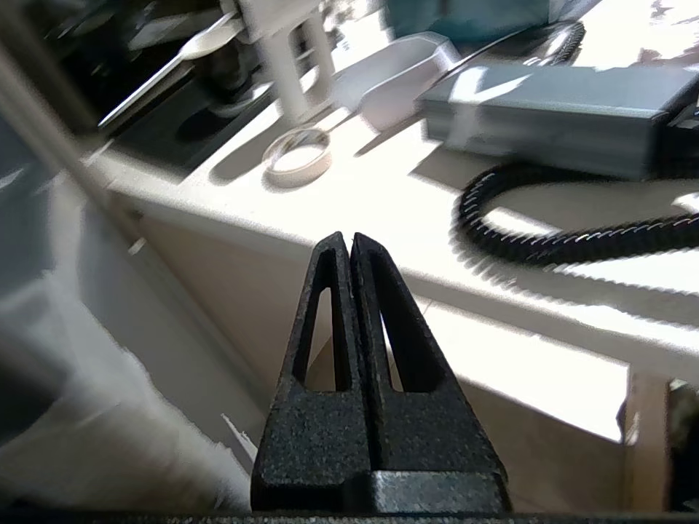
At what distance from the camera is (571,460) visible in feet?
3.560

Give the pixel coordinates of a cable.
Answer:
(570, 239)

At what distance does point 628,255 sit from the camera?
1.111 ft

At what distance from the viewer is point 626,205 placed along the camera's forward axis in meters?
0.401

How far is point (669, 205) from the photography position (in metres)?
0.392

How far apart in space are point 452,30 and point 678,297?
0.451 meters

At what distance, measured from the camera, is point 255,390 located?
1019 millimetres

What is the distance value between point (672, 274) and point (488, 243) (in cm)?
12.6

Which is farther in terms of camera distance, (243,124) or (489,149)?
(243,124)

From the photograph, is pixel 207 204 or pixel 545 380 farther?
pixel 545 380

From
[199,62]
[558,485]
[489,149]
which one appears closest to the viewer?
[489,149]

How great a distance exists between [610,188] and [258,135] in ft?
1.416

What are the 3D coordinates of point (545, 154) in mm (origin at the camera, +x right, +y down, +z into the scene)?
(165, -92, 414)

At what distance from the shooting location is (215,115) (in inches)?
28.23

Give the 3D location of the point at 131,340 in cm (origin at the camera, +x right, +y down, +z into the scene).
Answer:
(-33.2, 12.0, 68.3)

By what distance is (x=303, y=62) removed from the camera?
61.1cm

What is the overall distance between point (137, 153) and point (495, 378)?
100.3 cm

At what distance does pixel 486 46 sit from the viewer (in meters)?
0.618
